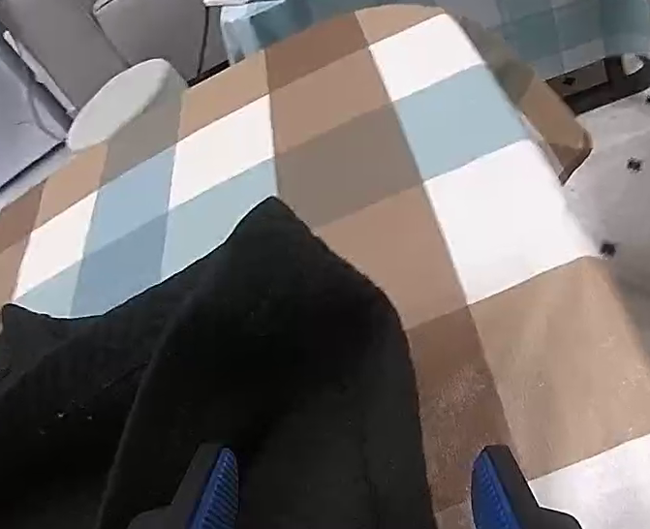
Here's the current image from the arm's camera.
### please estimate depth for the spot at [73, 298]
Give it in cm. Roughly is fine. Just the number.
32

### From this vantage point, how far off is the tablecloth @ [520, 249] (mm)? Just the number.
207

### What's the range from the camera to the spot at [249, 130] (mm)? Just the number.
341

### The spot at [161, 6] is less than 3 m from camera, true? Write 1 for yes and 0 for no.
1

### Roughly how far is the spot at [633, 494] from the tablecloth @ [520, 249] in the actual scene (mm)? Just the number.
97

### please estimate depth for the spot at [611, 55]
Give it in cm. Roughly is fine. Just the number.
81

